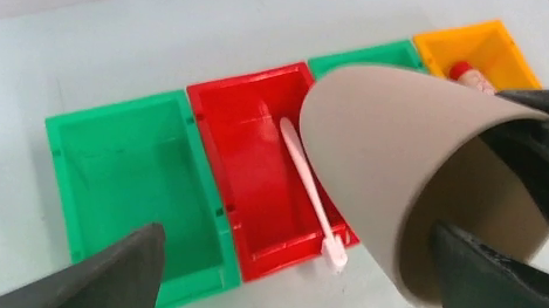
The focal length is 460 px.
Current distance from fingertips to the slim white plastic toothbrush at [334, 251]? In inches, please. A rough figure will do.
Around 10 inches, I'd say.

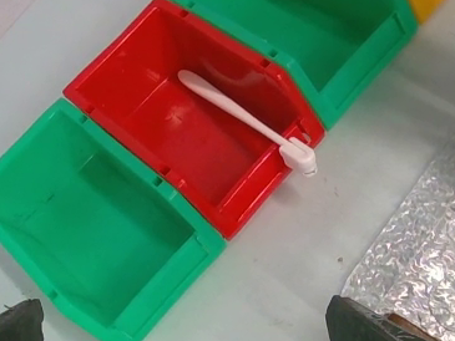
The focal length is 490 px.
Current distance from fingertips to the slim white plastic toothbrush at [298, 157]? In inches, please. A rough figure will do.
Around 9 inches, I'd say.

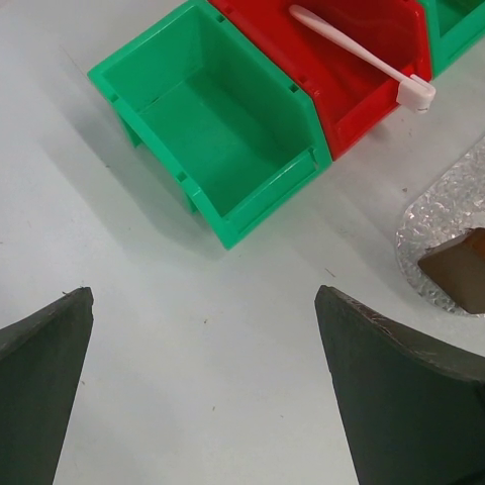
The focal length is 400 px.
Current distance from fingertips to the red bin at [353, 95]? In inches, please. A rough figure will do.
Around 13 inches, I'd say.

